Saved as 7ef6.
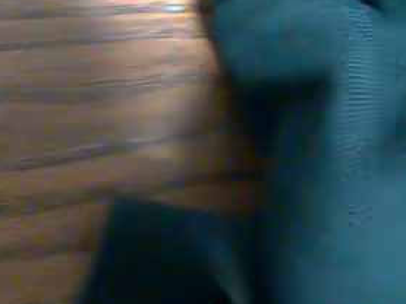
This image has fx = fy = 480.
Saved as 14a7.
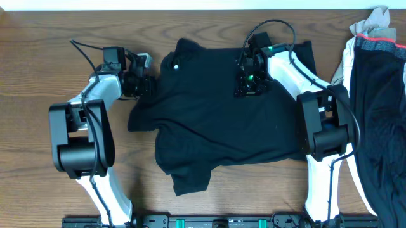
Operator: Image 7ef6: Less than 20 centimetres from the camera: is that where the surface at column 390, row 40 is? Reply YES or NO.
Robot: YES
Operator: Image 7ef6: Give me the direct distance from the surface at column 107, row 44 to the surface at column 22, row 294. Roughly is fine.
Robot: My estimate is 5 centimetres.
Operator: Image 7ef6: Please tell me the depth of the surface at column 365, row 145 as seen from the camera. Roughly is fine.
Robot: It's about 12 centimetres away.
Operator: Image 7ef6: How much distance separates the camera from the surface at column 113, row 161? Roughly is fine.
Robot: Depth: 10 centimetres.
